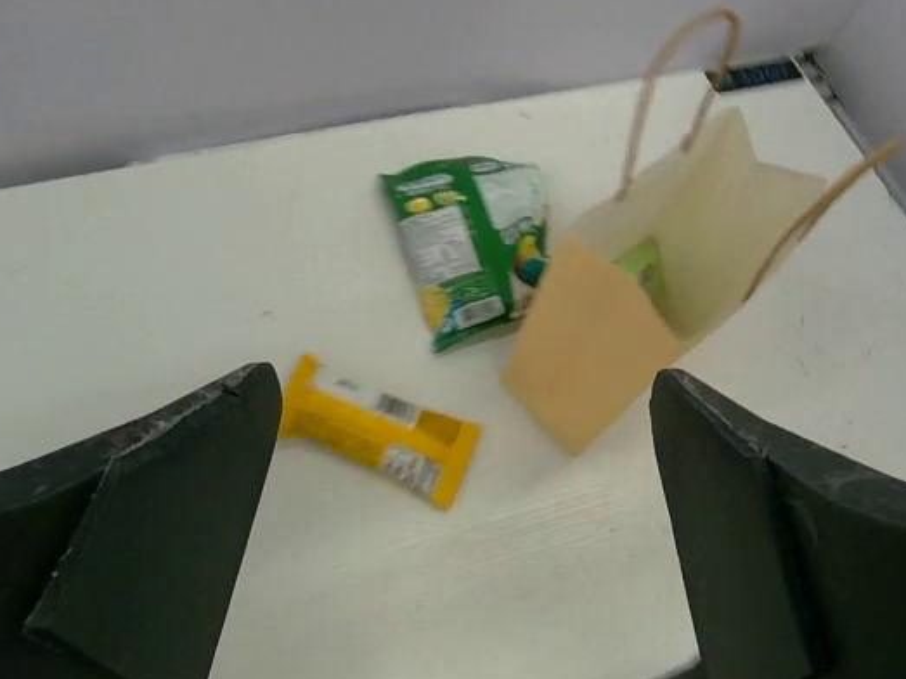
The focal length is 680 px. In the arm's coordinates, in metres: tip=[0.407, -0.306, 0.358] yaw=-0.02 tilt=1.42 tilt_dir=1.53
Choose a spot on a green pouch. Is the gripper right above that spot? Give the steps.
Green pouch: pixel (470, 213)
Where the gripper would land: (409, 594)
Gap right in the picture ≈ 0.029 m
Gap up in the picture ≈ 0.279 m
Picture right, in the arm's axes = (cos(yaw), sin(yaw)) = (cos(-0.02), sin(-0.02)) = (1.000, -0.020)
Picture up, in the arm's axes = (-sin(yaw), cos(yaw)) = (0.020, 1.000)
Move = gap right × picture right + gap up × picture up = 0.029 × (1.000, -0.020) + 0.279 × (0.020, 1.000) = (0.035, 0.278) m
Target = tip + move = (0.407, -0.306) + (0.035, 0.278) = (0.442, -0.028) m
Distance to move = √(0.035² + 0.278²) = 0.280 m
Lined up (within 0.02 m)? 0.280 ≥ 0.02, so no
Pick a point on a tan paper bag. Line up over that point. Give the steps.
Tan paper bag: pixel (724, 213)
Where the gripper would land: (409, 594)
Gap right in the picture ≈ 0.177 m
Gap up in the picture ≈ 0.204 m
Picture right, in the arm's axes = (cos(yaw), sin(yaw)) = (cos(-0.02), sin(-0.02)) = (1.000, -0.020)
Picture up, in the arm's axes = (-sin(yaw), cos(yaw)) = (0.020, 1.000)
Move = gap right × picture right + gap up × picture up = 0.177 × (1.000, -0.020) + 0.204 × (0.020, 1.000) = (0.181, 0.200) m
Target = tip + move = (0.407, -0.306) + (0.181, 0.200) = (0.588, -0.106) m
Distance to move = √(0.181² + 0.200²) = 0.270 m
Already lined up (within 0.02 m)? 0.270 ≥ 0.02, so no
